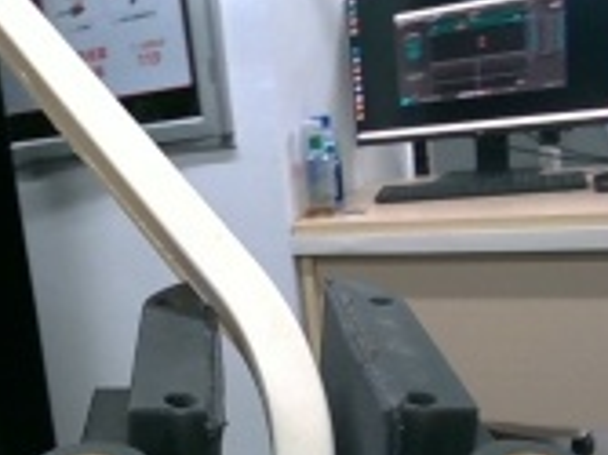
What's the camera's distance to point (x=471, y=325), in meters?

It's 1.56 metres away.

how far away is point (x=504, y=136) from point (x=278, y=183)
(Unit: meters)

The distance is about 0.60 metres.

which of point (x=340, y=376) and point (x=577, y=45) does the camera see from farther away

Point (x=577, y=45), it's more distant.

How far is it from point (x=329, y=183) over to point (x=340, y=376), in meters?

Best guess: 1.60 metres.

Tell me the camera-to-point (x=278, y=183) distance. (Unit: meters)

I'd say 1.64 metres.

